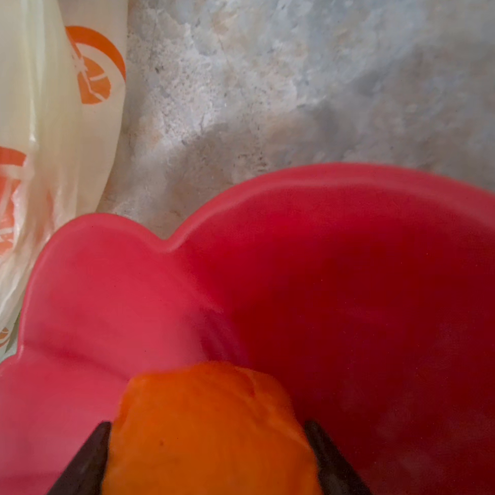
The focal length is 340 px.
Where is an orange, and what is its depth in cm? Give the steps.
Location: (211, 459)
Endpoints: (109, 444), (308, 444)
Size in the image = 308 - 109 = 199 px
Physical size ≈ 4.4 cm
Distance from the camera = focal length × physical size / size in the image = 340 × 4.4 / 199 = 7.5 cm
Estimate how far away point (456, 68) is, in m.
0.087
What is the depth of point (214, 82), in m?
0.134
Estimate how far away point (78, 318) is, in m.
0.119
